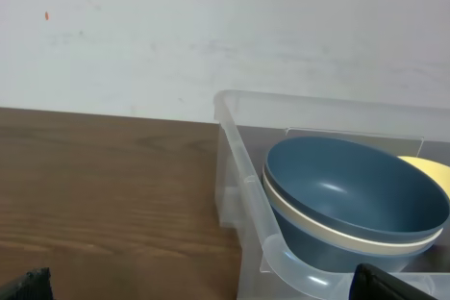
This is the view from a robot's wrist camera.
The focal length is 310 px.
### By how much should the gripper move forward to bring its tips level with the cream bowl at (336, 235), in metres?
0.127 m.

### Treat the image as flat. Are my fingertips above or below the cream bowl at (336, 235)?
Below.

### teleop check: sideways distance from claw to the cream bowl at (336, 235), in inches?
Right 4.4 in.

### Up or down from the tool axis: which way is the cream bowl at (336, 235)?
Down.

